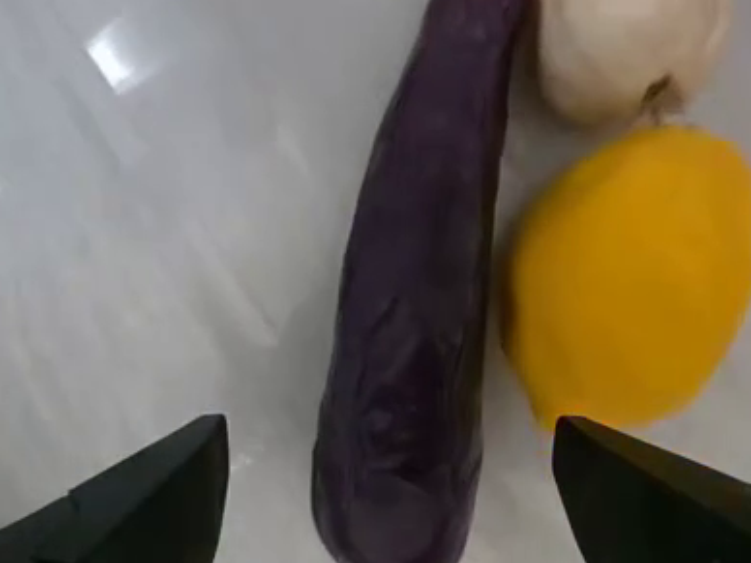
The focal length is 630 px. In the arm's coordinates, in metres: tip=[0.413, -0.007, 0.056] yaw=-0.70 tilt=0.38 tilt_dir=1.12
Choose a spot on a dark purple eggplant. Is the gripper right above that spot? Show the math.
Dark purple eggplant: pixel (407, 355)
Where the gripper would land: (403, 432)
Gap right in the picture ≈ 0.001 m
Gap up in the picture ≈ 0.016 m
Picture right, in the arm's axes = (cos(yaw), sin(yaw)) = (cos(-0.70), sin(-0.70)) = (0.765, -0.644)
Picture up, in the arm's axes = (-sin(yaw), cos(yaw)) = (0.644, 0.765)
Move = gap right · picture right + gap up · picture up = 0.001 · (0.765, -0.644) + 0.016 · (0.644, 0.765) = (0.011, 0.012) m
New position = tip + move = (0.413, -0.007) + (0.011, 0.012) = (0.424, 0.005) m
Length of the move = √(0.011² + 0.012²) = 0.016 m
Lined up (within 0.02 m)? 0.016 < 0.02, so yes
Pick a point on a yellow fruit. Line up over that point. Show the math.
Yellow fruit: pixel (631, 277)
Where the gripper would land: (403, 432)
Gap right in the picture ≈ 0.045 m
Gap up in the picture ≈ 0.032 m
Picture right, in the arm's axes = (cos(yaw), sin(yaw)) = (cos(-0.70), sin(-0.70)) = (0.765, -0.644)
Picture up, in the arm's axes = (-sin(yaw), cos(yaw)) = (0.644, 0.765)
Move = gap right · picture right + gap up · picture up = 0.045 · (0.765, -0.644) + 0.032 · (0.644, 0.765) = (0.055, -0.004) m
New position = tip + move = (0.413, -0.007) + (0.055, -0.004) = (0.468, -0.011) m
Length of the move = √(0.055² + (-0.004)²) = 0.055 m
Already lined up (within 0.02 m)? 0.055 ≥ 0.02, so no
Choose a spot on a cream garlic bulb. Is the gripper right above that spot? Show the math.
Cream garlic bulb: pixel (624, 43)
Where the gripper would land: (403, 432)
Gap right in the picture ≈ 0.045 m
Gap up in the picture ≈ 0.080 m
Picture right, in the arm's axes = (cos(yaw), sin(yaw)) = (cos(-0.70), sin(-0.70)) = (0.765, -0.644)
Picture up, in the arm's axes = (-sin(yaw), cos(yaw)) = (0.644, 0.765)
Move = gap right · picture right + gap up · picture up = 0.045 · (0.765, -0.644) + 0.080 · (0.644, 0.765) = (0.086, 0.032) m
New position = tip + move = (0.413, -0.007) + (0.086, 0.032) = (0.499, 0.025) m
Length of the move = √(0.086² + 0.032²) = 0.092 m
Lined up (within 0.02 m)? 0.092 ≥ 0.02, so no
